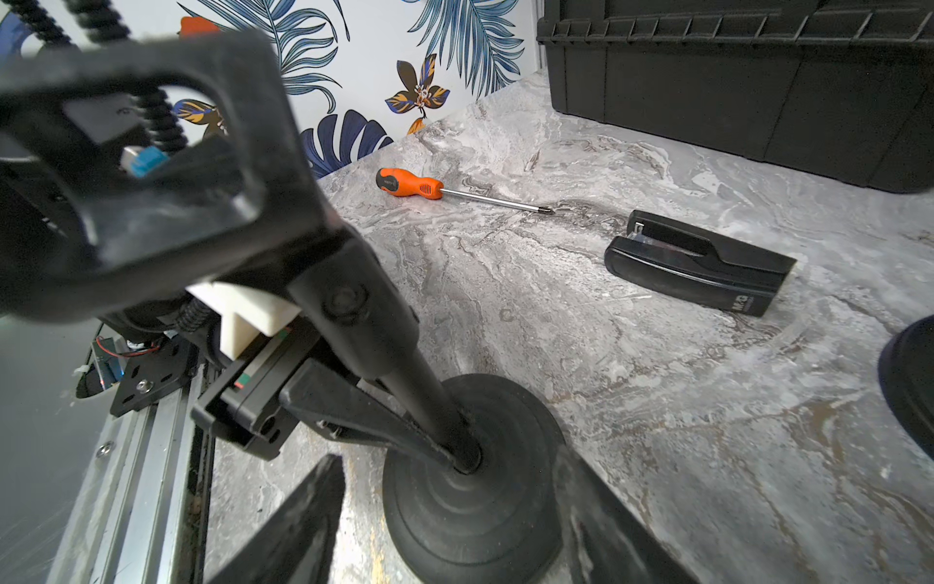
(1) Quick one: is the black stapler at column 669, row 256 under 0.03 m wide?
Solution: no
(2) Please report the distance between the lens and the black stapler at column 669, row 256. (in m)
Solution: 0.230 m
